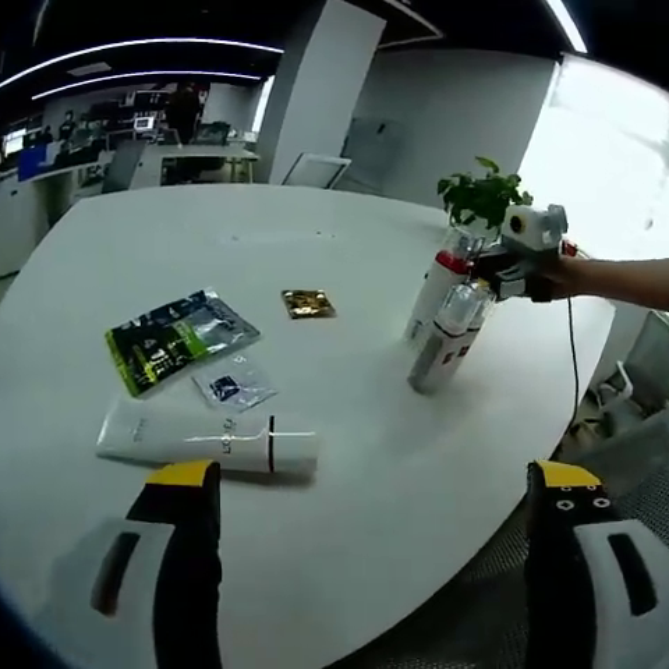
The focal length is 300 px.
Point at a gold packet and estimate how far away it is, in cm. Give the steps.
Pixel: (303, 303)
Opposite edges: (286, 304), (331, 304)
Size in pixels = 331 - 286 = 45 px
True size ≈ 6.3 cm
Distance from the camera = focal length * true size / size in pixels = 300 * 6.3 / 45 = 42.0 cm
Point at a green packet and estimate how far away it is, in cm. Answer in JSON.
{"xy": [191, 328], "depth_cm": 28.7}
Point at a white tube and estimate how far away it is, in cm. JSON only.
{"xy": [148, 431], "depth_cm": 16.9}
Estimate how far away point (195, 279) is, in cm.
36.9
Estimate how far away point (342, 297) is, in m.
0.44
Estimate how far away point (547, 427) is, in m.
0.33
